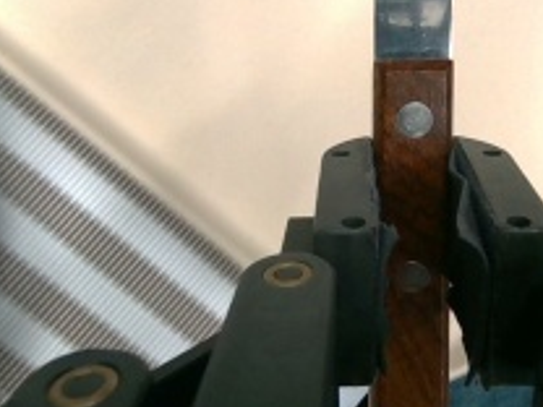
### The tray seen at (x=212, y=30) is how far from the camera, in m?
approx. 0.185m

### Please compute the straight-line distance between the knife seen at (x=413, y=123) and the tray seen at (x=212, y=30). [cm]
approx. 10.6cm

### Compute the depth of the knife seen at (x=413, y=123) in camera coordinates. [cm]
approx. 9.7cm

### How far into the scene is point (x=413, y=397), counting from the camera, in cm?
approx. 10.2cm

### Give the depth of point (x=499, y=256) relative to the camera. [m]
approx. 0.077m

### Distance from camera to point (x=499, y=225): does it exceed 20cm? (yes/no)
no

